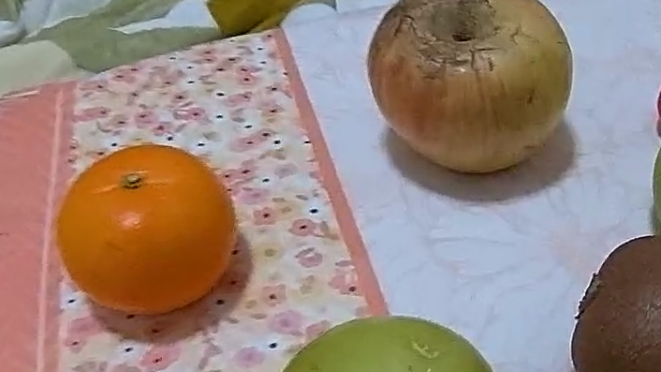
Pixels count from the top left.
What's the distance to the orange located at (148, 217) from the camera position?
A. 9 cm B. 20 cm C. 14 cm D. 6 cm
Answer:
B. 20 cm
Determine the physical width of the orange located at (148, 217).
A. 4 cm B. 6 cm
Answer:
B. 6 cm
